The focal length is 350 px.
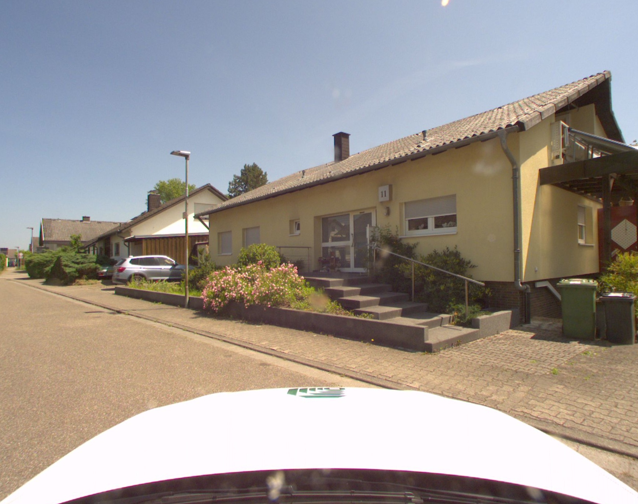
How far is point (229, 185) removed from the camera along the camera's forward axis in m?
58.8

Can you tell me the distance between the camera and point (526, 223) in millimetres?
7907

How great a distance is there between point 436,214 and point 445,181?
0.87 m

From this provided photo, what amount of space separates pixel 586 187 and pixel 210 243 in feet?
55.5

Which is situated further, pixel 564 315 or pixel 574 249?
pixel 574 249

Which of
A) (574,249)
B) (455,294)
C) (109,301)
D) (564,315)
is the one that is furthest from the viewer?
(109,301)

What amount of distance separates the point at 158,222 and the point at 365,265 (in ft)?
63.1

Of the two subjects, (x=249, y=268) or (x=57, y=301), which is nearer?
(x=249, y=268)

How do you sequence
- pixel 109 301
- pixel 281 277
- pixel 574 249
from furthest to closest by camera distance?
pixel 109 301, pixel 574 249, pixel 281 277

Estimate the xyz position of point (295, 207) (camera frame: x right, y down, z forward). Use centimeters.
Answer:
(-95, -171, 1394)

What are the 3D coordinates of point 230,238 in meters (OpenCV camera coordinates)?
(-4.69, -0.70, 18.55)

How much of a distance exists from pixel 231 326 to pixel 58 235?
4870cm

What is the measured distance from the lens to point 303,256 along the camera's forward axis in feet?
44.5

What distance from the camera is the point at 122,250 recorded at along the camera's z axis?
1003 inches

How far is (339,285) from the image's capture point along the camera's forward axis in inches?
333

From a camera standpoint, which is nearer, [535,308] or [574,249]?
[535,308]

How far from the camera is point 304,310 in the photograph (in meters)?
7.57

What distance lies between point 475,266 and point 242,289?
5.66 metres

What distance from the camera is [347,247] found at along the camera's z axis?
1247 cm

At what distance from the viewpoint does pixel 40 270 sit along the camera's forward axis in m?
28.7

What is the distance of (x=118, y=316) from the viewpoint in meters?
9.46

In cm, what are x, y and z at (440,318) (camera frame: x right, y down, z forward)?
(235, 127, 695)

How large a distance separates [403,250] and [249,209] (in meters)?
8.97
